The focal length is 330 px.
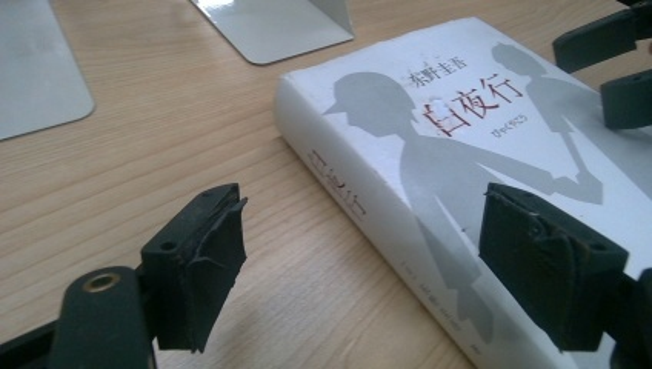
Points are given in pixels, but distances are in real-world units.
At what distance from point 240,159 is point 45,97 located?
0.353ft

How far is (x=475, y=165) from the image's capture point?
135 millimetres

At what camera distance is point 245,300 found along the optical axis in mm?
130

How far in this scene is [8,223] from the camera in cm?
13.3

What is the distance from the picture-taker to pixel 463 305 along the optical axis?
0.112 m

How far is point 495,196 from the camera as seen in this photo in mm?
84

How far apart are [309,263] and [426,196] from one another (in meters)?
0.057

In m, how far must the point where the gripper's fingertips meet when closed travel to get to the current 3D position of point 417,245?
0.028

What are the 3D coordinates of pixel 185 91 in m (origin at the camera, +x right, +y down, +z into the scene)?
(-0.082, -0.054, 0.192)

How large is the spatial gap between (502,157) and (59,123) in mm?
208

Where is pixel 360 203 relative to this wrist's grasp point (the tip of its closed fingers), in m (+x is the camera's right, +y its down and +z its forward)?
(0.004, 0.000, 0.021)

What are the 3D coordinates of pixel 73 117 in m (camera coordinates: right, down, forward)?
(-0.128, -0.034, 0.168)

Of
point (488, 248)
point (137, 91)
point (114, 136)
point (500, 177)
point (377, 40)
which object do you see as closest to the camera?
point (488, 248)

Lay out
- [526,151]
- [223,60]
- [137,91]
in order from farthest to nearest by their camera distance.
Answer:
1. [223,60]
2. [137,91]
3. [526,151]

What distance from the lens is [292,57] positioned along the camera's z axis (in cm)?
22.6

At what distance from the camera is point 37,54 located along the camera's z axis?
0.623ft

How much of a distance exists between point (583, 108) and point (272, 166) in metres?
0.160

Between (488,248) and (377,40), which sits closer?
(488,248)

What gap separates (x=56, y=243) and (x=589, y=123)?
0.243 m

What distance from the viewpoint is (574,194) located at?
0.395 ft

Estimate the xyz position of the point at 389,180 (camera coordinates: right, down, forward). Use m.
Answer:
(0.024, -0.002, 0.125)

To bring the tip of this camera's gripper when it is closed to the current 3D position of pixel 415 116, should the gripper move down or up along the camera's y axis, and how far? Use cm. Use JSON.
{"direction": "up", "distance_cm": 3.8}

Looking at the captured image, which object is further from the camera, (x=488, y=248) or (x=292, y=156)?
(x=292, y=156)

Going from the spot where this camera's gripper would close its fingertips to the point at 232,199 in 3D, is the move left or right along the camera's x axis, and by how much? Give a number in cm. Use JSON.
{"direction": "left", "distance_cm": 3.5}

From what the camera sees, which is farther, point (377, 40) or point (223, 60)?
point (377, 40)

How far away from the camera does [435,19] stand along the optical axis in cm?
29.3

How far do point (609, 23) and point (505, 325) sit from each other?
205mm
